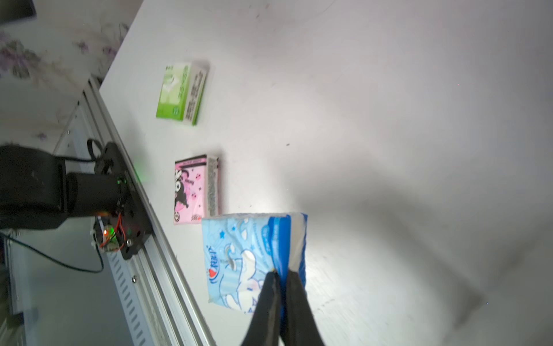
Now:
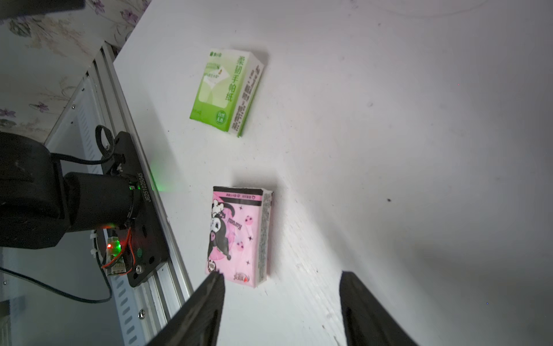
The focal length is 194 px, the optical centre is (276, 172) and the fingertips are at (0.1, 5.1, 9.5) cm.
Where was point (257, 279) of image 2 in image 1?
[208, 216]
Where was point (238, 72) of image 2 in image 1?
[185, 77]
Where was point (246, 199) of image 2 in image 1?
[196, 162]
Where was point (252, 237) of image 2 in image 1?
[201, 187]
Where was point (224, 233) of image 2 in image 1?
[183, 190]
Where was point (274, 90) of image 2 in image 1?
[214, 86]
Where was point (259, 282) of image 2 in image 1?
[209, 217]
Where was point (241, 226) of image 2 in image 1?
[194, 182]
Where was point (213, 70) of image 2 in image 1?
[168, 79]
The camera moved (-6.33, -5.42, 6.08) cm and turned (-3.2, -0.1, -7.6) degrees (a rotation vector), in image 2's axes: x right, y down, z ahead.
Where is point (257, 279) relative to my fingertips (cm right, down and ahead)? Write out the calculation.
In image 1: (208, 216)
Lens distortion: small
Without the rotation = (208, 216) rotated by (3.2, 0.1, 7.6) degrees = (205, 196)
Shift in y = 196 - 279 = -83 px
Pixels from centre = 196 - 172 = 24 px
Depth = (focal length * move down - pixels from centre * move ahead) / shift = (194 * (-5.42) - 24 * 6.08) / (-83) = (-1051.48 - 145.92) / (-83) = -1197.4 / (-83) = 14.4 cm
Right of the camera ≈ -1.4 cm
Down from the camera ≈ 7.4 cm
Offset = (right, down, depth) - fingertips = (-1.4, 7.4, 14.4) - (0.1, 5.1, 9.5) = (-1.5, 2.3, 4.9) cm
If I closed now, would that point be between the fingertips? no
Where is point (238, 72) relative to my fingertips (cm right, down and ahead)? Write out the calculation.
In image 1: (185, 77)
Lens distortion: small
Without the rotation = (185, 77) rotated by (3.2, 0.1, 7.6) degrees = (197, 52)
Shift in x = 197 - 238 = -41 px
Pixels from centre = 197 - 276 = -79 px
Depth = (focal length * move right - pixels from centre * move ahead) / shift = (194 * (-6.33) - (-79) * 6.08) / (-41) = (-1228.02 - (-480.32)) / (-41) = -747.7 / (-41) = 18.2 cm
Right of the camera ≈ -3.6 cm
Down from the camera ≈ -8.8 cm
Offset = (right, down, depth) - fingertips = (-3.6, -8.8, 18.2) - (0.1, 5.1, 9.5) = (-3.7, -13.9, 8.7) cm
If I closed now, would that point be between the fingertips? no
